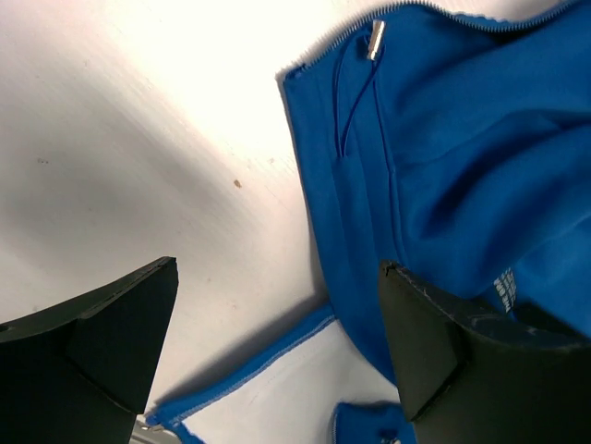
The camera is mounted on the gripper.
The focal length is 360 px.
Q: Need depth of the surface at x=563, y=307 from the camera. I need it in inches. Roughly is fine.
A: 14 in.
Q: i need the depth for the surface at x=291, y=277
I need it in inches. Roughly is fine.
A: 12 in.
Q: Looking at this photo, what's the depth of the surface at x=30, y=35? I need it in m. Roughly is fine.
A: 0.19 m.
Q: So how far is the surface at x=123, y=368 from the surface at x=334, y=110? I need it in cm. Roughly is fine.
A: 21 cm.
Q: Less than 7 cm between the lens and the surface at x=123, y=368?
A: Nope.
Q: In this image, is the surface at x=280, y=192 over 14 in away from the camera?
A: Nope.
